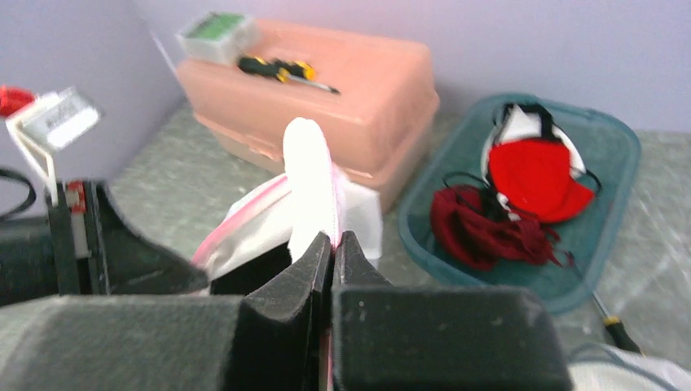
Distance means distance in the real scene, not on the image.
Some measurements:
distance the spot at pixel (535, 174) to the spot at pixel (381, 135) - 245 mm.
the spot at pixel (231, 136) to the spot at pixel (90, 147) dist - 360 mm.
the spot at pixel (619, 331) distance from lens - 419 mm.
